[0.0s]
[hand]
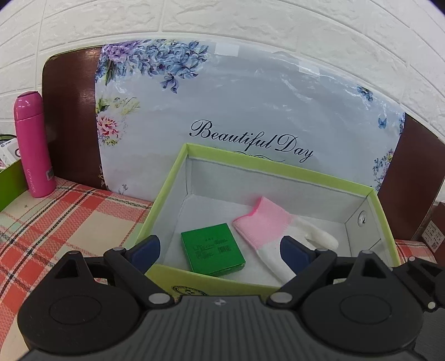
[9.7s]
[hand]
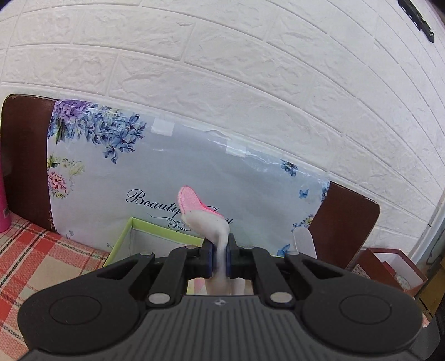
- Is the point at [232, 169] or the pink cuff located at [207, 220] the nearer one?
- the pink cuff located at [207, 220]
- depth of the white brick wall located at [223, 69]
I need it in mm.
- 261 millimetres
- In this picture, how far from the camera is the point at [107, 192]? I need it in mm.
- 292 millimetres
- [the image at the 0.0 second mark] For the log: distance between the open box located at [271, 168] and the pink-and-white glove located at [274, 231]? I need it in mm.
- 87 millimetres
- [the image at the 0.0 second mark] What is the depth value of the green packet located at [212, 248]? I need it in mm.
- 231 millimetres
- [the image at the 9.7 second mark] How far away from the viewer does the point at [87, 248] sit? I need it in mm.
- 320 millimetres
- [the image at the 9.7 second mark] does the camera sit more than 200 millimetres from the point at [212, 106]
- yes
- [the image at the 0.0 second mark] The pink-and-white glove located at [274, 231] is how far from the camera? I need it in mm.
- 271 millimetres
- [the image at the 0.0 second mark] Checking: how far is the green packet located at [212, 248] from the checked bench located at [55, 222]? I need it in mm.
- 247 millimetres
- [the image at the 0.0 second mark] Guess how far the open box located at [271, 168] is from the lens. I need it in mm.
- 272 millimetres
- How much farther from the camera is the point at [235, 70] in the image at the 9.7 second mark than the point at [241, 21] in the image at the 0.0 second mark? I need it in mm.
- 53 millimetres
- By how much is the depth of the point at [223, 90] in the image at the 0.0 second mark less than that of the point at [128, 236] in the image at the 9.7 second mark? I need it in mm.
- 59 millimetres
